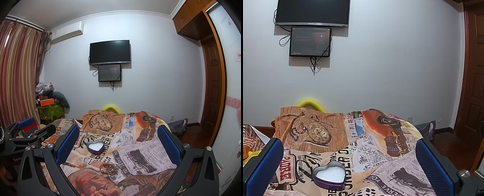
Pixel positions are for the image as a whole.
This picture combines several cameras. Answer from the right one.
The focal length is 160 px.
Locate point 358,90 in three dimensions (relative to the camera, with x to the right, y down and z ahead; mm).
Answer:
(-51, -86, 1695)

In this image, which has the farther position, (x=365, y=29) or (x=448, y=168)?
(x=365, y=29)

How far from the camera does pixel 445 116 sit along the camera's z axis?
2.166 metres

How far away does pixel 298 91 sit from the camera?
4.980 ft

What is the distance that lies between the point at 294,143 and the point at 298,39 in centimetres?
107.6

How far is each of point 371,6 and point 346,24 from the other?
15.09 inches

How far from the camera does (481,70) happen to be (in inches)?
64.59

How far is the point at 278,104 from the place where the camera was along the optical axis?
1483 millimetres

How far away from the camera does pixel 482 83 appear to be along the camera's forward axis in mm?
1631

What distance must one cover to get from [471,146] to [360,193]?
2113 millimetres

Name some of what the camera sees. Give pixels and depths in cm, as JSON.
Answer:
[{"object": "dark wall-mounted television", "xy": [312, 6], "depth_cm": 130.4}, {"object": "newspaper-print blanket", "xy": [401, 176], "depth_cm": 43.8}]

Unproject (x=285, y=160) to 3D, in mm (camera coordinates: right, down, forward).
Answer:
(-253, 210, 451)

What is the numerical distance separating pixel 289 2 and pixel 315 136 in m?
1.325

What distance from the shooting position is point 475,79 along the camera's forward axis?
175.8cm

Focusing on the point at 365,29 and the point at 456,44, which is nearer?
the point at 365,29

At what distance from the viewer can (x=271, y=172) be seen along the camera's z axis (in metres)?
0.081

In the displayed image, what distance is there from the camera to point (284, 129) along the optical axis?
695 millimetres
